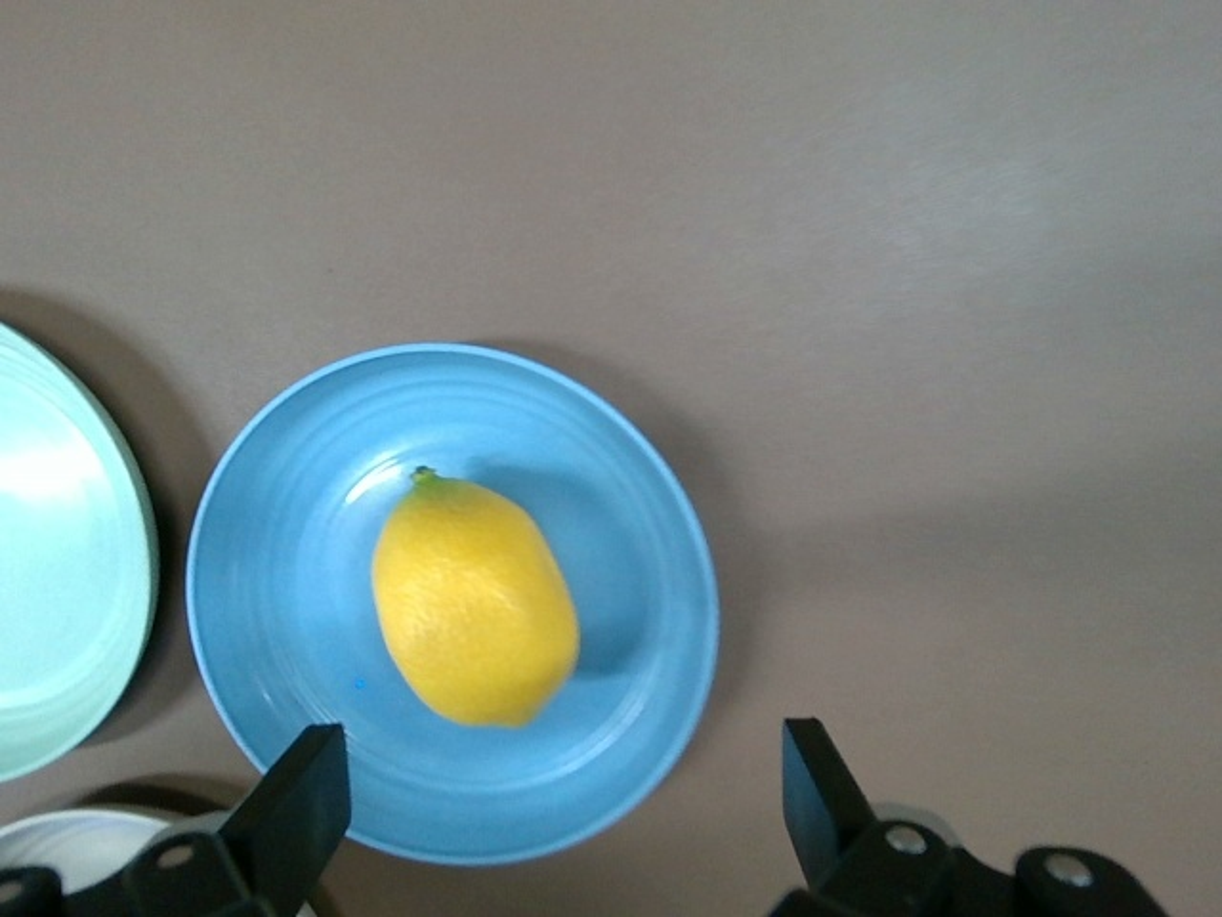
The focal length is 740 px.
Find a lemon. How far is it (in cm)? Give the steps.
Location: (478, 619)
Opposite edges: (375, 557), (575, 657)
Apparent span = √((575 − 375)² + (657 − 557)²) = 224 px
Physical span ≈ 7.4 cm
Distance from the camera = focal length × physical span / apparent span = 740 × 7.4 / 224 = 24.4 cm
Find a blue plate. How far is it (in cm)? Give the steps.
Location: (302, 491)
Opposite edges: (235, 440), (672, 761)
Apparent span = √((672 − 235)² + (761 − 440)²) = 542 px
Physical span ≈ 19.6 cm
Distance from the camera = focal length × physical span / apparent span = 740 × 19.6 / 542 = 26.8 cm
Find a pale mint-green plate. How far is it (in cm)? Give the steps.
Location: (79, 539)
Opposite edges: (78, 381), (78, 744)
Apparent span = 744 − 381 = 363 px
Physical span ≈ 14.4 cm
Distance from the camera = focal length × physical span / apparent span = 740 × 14.4 / 363 = 29.4 cm
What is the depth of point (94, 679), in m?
0.298
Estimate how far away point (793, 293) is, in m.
0.264
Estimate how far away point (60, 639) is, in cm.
30.3
